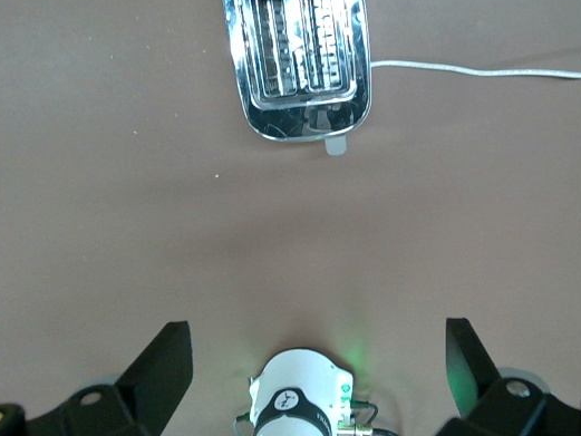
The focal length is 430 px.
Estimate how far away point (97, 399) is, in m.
0.103
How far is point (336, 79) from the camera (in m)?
0.485
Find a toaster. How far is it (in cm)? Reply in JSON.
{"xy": [294, 23], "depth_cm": 47.3}
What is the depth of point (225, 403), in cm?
79.5
